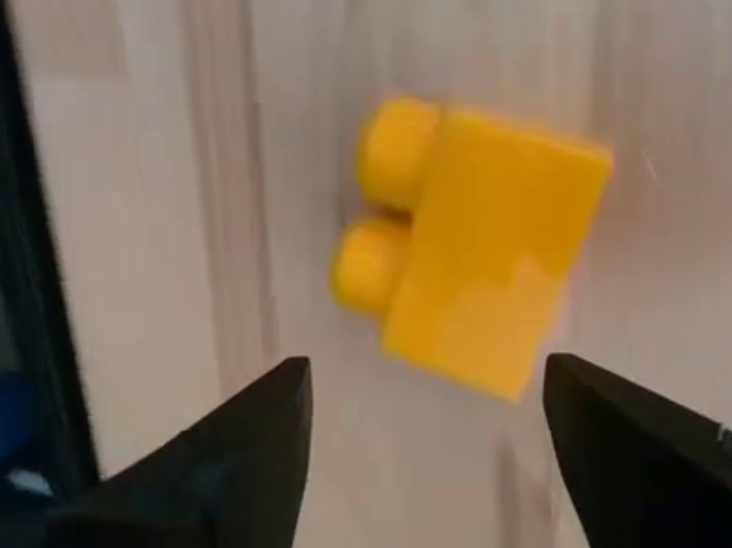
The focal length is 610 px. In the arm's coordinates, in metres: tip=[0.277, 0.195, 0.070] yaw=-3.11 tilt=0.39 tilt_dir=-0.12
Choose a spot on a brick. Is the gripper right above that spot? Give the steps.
Brick: pixel (481, 248)
Where the gripper would land: (479, 316)
Offset right in the picture ≈ 0.000 m
Offset up in the picture ≈ 0.016 m
Picture right, in the arm's axes = (cos(yaw), sin(yaw)) = (cos(-3.11), sin(-3.11)) = (-1.000, -0.032)
Picture up, in the arm's axes = (-sin(yaw), cos(yaw)) = (0.032, -1.000)
Move = offset right × picture right + offset up × picture up = 0.000 × (-1.000, -0.032) + 0.016 × (0.032, -1.000) = (0.001, -0.016) m
New position = tip + move = (0.277, 0.195) + (0.001, -0.016) = (0.278, 0.179) m
Distance to move = √(0.001² + (-0.016)²) = 0.016 m
Lined up (within 0.02 m)? 0.016 < 0.02, so yes
